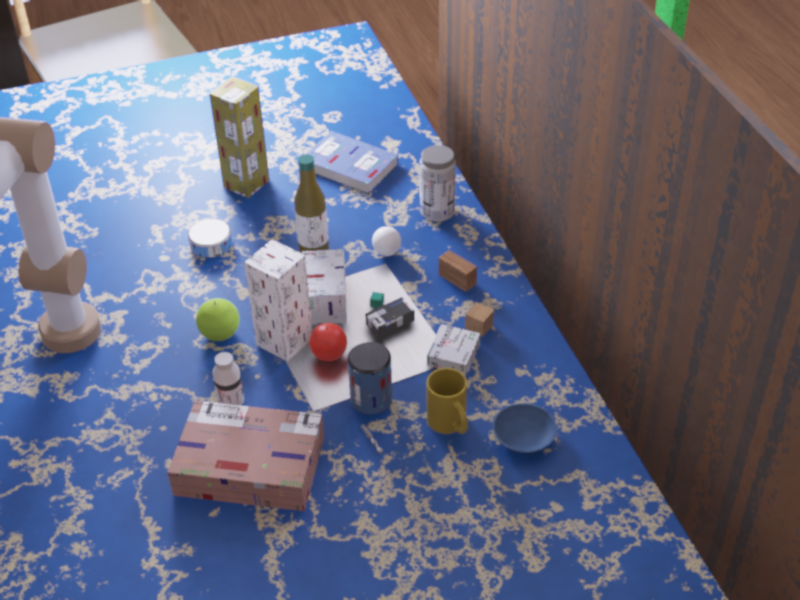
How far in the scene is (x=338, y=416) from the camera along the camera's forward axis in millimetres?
2043

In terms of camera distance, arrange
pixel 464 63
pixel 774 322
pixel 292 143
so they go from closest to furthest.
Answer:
1. pixel 774 322
2. pixel 292 143
3. pixel 464 63

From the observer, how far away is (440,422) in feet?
6.538

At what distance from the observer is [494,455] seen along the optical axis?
1.974 metres

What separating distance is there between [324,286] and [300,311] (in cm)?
9.0

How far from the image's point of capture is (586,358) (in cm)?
264.6

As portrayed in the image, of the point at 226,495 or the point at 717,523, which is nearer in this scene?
the point at 226,495

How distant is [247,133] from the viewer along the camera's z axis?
2.399m

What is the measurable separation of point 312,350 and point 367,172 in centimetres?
53.5

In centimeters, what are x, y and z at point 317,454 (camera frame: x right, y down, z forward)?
(-13.6, 25.5, 196.1)

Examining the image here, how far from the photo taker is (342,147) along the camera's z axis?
2.569 m

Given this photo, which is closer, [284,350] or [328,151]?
[284,350]

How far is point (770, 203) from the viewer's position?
1.772 metres

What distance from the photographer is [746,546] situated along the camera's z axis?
211.1cm

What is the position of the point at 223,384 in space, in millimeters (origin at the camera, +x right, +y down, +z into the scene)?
(-299, 143, 2014)

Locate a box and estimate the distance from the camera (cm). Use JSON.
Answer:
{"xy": [390, 317], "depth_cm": 217.5}

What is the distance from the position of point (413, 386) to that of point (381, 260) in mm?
342

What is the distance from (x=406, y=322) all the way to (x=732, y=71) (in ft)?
8.084
